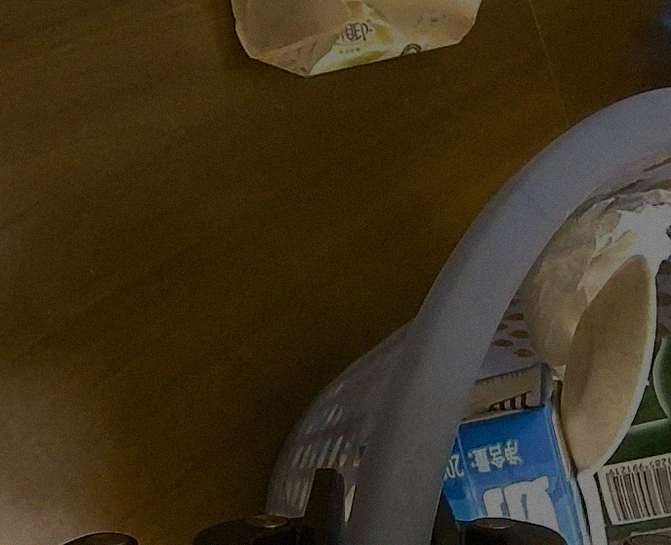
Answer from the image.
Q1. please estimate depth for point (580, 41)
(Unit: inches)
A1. 17.1 inches.

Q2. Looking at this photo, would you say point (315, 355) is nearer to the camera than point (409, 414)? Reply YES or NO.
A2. NO.

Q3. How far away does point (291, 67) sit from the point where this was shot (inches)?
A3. 11.2 inches.

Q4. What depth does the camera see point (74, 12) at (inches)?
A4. 9.3 inches.

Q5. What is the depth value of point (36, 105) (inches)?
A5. 9.1 inches.

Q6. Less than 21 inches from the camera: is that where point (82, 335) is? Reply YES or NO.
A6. YES.

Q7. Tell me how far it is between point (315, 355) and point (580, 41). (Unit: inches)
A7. 10.9 inches.

